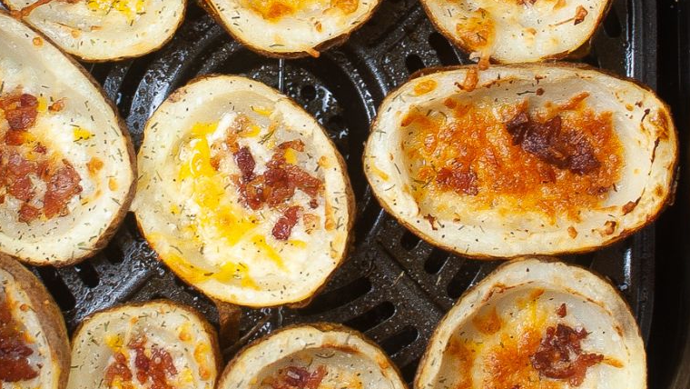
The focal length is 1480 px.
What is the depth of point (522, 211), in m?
0.40
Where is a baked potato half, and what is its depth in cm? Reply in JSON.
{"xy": [521, 159], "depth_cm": 40.5}
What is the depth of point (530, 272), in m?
0.39
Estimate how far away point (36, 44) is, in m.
0.40
